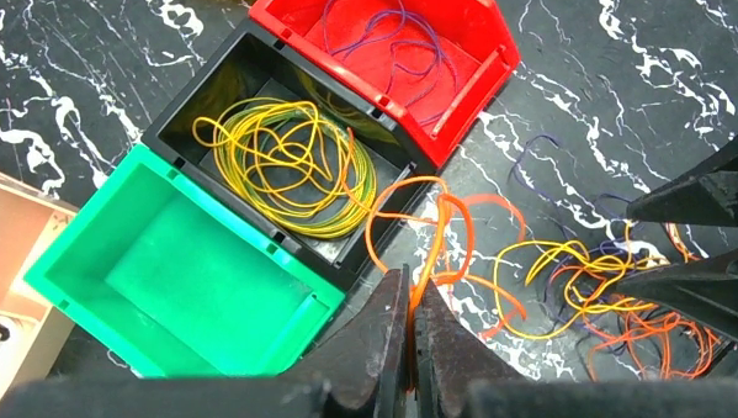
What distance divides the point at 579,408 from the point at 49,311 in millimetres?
460

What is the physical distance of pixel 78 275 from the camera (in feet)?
1.363

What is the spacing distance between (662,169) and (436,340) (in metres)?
0.436

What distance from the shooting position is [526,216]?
44.6cm

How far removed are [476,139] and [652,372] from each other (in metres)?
0.245

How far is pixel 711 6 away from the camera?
469mm

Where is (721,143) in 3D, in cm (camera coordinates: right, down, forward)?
(31.5, -5.9, 44.7)

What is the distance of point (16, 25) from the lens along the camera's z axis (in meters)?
0.502

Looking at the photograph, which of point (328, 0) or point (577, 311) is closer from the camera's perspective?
point (577, 311)

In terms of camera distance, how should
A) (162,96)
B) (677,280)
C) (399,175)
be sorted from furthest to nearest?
(162,96), (399,175), (677,280)

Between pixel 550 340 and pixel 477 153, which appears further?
pixel 477 153

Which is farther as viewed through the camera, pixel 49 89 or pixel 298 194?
pixel 49 89

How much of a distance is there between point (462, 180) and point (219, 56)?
0.706 feet

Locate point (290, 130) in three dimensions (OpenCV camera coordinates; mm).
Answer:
(-66, -68, 466)

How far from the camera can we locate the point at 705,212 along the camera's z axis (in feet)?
1.057

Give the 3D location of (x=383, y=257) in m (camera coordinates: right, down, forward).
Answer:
(0.014, 0.040, 0.448)

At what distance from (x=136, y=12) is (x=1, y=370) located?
31.3 centimetres

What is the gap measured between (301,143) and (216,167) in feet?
0.240

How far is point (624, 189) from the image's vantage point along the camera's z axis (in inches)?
17.53

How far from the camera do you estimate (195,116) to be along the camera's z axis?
0.417 meters

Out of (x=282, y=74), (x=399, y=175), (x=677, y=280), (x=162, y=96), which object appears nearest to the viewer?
(x=677, y=280)

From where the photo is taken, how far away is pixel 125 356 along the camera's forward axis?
366mm

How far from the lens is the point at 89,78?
0.489 m
